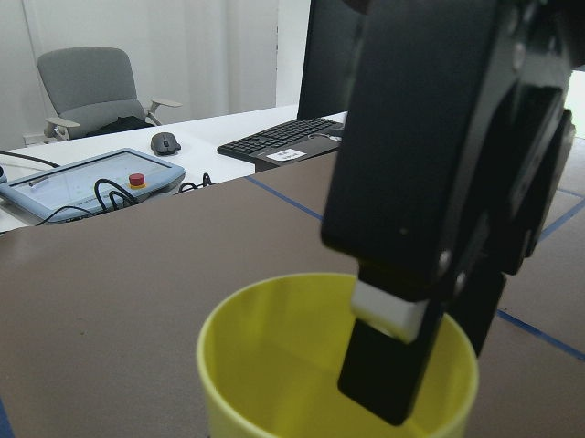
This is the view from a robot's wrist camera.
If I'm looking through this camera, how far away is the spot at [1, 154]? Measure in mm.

approx. 994 mm

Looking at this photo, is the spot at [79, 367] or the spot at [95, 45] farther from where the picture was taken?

the spot at [95, 45]

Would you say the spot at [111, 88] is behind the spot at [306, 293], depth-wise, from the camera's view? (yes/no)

yes

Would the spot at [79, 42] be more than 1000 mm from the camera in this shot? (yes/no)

yes

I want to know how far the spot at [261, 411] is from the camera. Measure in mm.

approx. 147 mm

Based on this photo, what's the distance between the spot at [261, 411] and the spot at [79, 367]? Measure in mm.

approx. 258 mm

